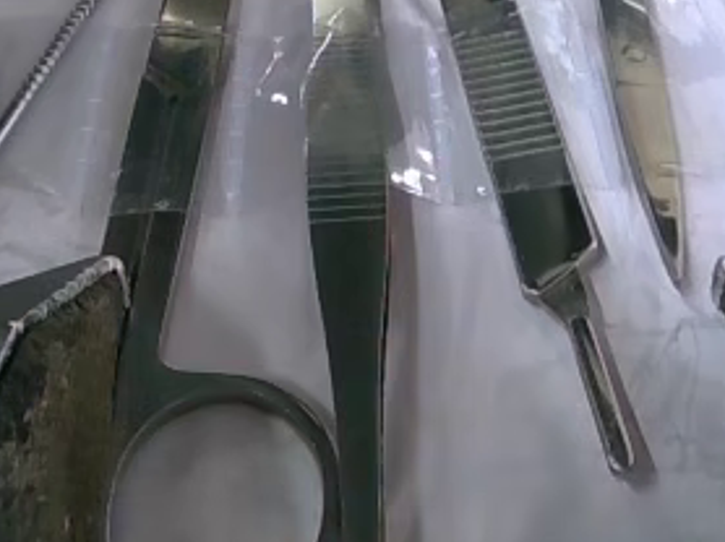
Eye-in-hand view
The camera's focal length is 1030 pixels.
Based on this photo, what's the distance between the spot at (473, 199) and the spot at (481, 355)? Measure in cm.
About 1.9 cm, straight-line.

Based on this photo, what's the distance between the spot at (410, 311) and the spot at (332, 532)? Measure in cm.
About 2.2 cm, straight-line.

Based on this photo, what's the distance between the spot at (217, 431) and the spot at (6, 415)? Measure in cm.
About 2.7 cm, straight-line.

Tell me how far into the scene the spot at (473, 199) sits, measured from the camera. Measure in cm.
Roughly 10.4 cm.

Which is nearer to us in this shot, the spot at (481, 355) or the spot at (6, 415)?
The spot at (6, 415), by the look of it.

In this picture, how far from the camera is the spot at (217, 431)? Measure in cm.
9.3 cm or so.

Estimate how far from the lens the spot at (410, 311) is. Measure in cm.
About 9.7 cm.

